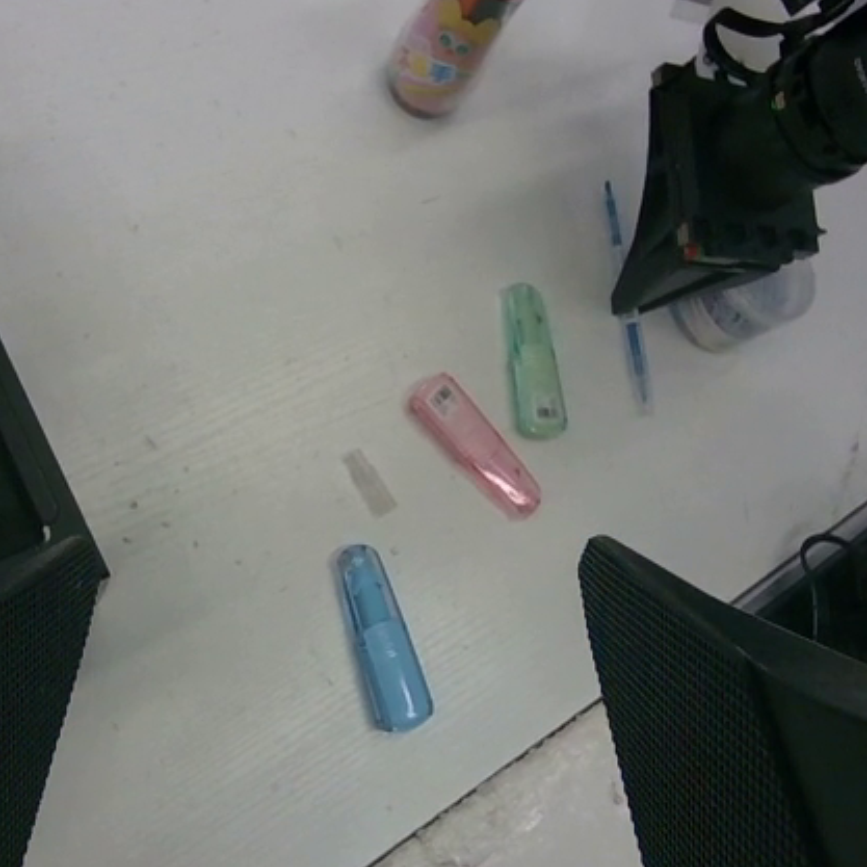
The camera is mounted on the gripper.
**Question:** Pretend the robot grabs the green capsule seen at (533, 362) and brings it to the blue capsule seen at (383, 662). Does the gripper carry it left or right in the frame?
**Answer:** left

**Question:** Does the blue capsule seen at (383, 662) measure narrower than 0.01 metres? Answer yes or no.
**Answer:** no

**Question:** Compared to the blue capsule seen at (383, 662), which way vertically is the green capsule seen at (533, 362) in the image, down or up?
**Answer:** up

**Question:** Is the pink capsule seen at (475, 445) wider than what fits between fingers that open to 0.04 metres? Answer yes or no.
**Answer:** no

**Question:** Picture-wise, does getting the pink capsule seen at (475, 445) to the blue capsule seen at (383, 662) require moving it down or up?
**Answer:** down

